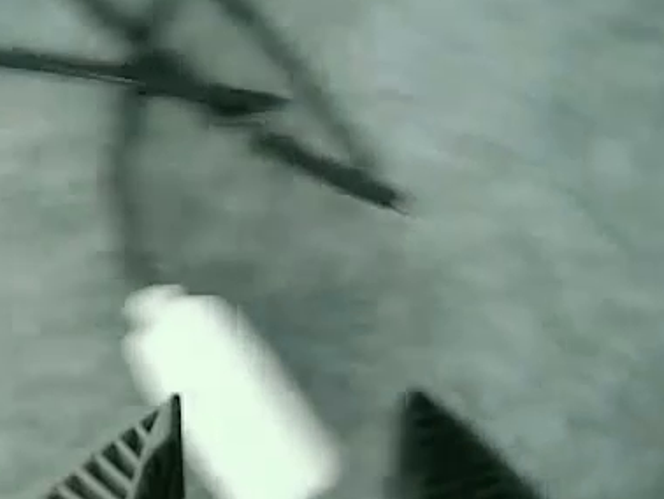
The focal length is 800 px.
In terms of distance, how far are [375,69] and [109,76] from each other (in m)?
0.053

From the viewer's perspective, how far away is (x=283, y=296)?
163 mm

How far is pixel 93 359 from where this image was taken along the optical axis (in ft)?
0.516

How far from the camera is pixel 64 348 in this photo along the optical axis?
15.6 cm

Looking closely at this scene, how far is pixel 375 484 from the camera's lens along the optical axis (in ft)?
0.550

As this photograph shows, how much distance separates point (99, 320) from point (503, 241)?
0.085m

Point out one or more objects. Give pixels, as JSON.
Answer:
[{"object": "outlet socket", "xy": [232, 404]}]

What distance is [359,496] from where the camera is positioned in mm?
167

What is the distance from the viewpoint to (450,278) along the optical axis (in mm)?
169

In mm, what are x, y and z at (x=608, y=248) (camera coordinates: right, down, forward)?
(57, 0, 175)

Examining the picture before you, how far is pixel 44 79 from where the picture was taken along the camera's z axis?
153 mm

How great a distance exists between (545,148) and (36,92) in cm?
10.4

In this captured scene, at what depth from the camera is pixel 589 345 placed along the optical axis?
17.5 cm

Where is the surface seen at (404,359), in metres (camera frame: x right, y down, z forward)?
(0.015, 0.023, 0.168)
